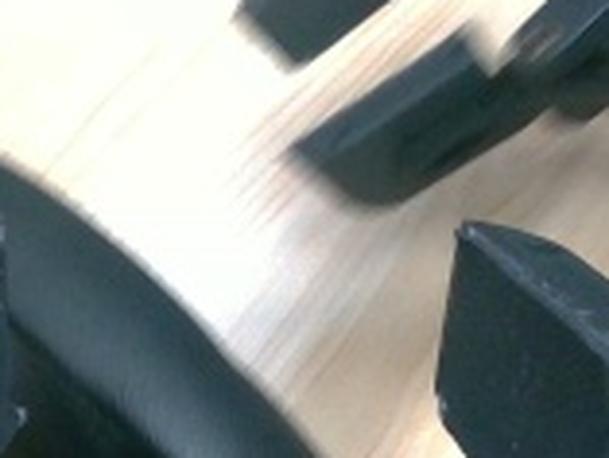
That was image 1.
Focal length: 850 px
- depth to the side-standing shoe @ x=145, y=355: 150mm.
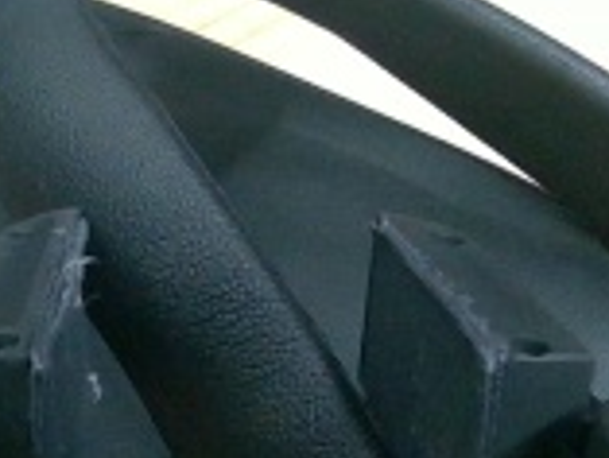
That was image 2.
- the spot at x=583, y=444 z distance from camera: 77mm.
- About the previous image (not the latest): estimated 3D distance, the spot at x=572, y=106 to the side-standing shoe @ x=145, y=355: 85mm.
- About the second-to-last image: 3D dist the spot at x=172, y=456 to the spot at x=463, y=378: 56mm.
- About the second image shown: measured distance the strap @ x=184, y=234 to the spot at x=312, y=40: 117mm.
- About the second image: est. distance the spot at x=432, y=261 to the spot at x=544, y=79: 90mm.
